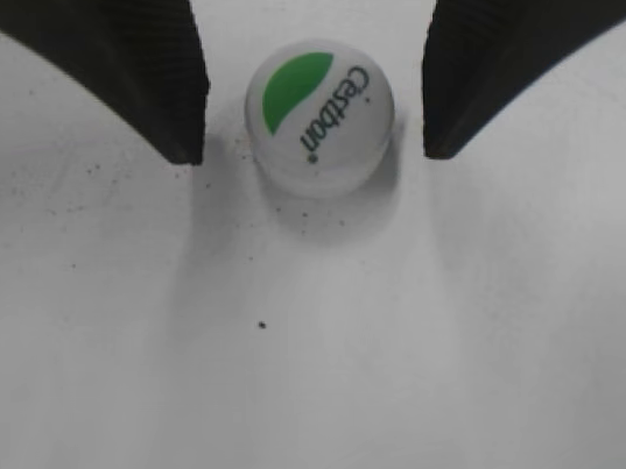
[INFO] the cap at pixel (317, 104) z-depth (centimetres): 11.2
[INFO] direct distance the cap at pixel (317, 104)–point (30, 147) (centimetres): 6.0
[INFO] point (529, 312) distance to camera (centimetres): 11.3
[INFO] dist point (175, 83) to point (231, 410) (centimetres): 6.0
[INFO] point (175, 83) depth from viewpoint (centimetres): 9.9
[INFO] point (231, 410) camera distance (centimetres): 10.5
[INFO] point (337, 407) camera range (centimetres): 10.6
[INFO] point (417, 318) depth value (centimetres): 11.2
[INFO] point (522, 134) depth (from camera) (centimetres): 12.4
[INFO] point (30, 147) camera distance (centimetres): 11.8
